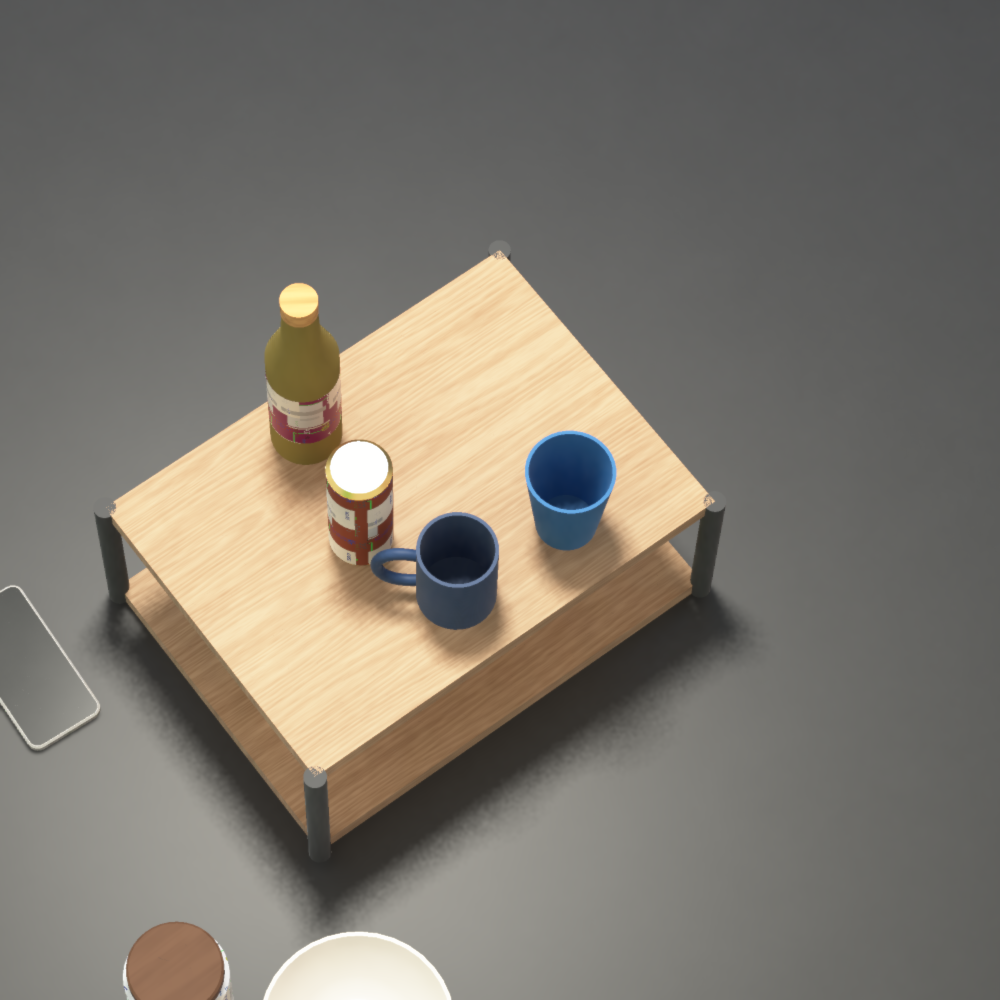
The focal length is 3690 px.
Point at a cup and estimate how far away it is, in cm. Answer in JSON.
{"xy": [569, 487], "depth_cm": 303.0}
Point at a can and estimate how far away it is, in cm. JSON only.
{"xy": [359, 501], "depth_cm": 289.7}
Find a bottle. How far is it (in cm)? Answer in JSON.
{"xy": [303, 381], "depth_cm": 292.0}
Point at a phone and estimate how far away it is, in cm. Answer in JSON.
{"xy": [38, 676], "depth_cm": 314.6}
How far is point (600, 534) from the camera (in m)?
3.030
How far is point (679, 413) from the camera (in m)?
3.275
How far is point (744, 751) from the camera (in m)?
3.140
